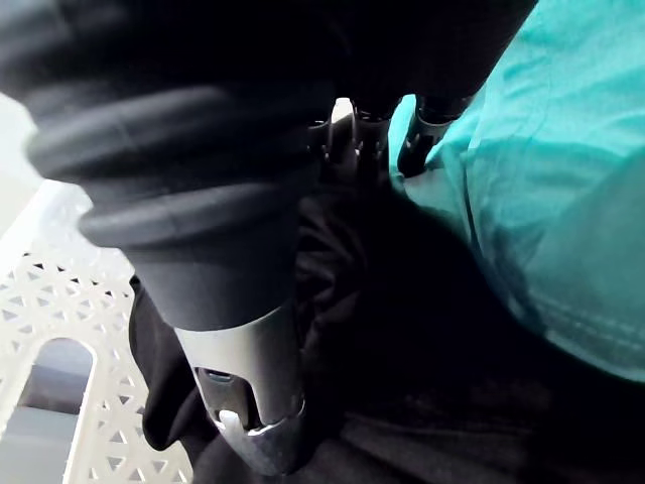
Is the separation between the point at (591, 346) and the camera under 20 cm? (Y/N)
Y
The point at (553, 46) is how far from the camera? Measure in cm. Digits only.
13.9
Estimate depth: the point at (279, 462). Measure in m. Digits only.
0.083
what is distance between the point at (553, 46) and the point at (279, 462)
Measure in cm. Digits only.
20.2
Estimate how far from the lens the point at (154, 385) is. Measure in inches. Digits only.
4.5
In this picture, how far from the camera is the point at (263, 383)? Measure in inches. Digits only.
2.6
